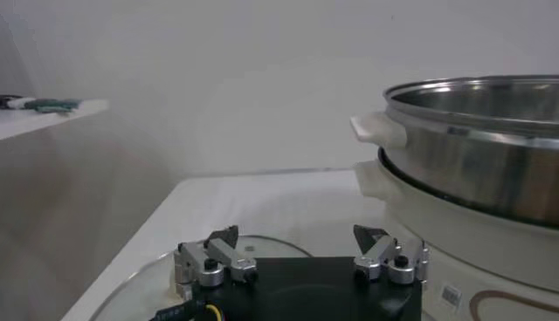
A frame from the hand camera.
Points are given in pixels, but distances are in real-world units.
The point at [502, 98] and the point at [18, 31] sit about 35 inches from each other.
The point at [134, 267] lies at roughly 16 inches from the camera.
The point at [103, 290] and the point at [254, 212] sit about 10 inches from each other.
